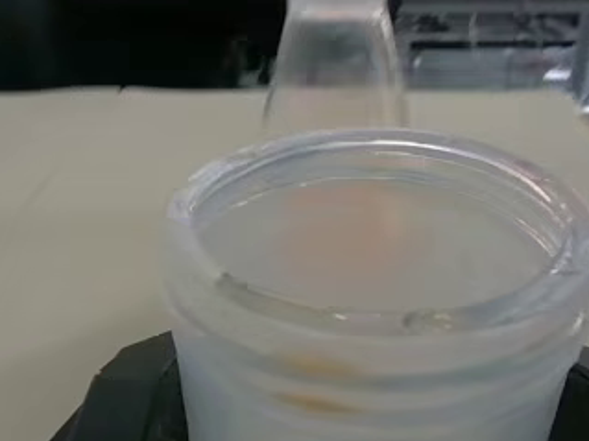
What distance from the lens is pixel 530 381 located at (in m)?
0.070

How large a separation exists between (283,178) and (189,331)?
3.5 cm

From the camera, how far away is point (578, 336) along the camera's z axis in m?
0.074

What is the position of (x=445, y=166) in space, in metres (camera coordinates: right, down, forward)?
(0.021, -0.007, 0.101)

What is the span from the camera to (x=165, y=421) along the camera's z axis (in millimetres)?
73

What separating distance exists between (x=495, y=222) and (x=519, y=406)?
30 millimetres

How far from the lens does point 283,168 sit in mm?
102

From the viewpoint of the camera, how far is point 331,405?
67 mm

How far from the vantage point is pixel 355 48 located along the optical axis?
0.277m

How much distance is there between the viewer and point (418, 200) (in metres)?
0.100

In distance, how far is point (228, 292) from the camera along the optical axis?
7.1 cm

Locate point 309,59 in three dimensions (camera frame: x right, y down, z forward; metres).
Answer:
(0.006, -0.059, 0.281)

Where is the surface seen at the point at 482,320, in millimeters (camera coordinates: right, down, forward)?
(18, 9, 68)

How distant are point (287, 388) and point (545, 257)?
0.119 ft

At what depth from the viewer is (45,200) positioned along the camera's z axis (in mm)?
458

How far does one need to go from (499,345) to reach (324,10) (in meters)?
0.229
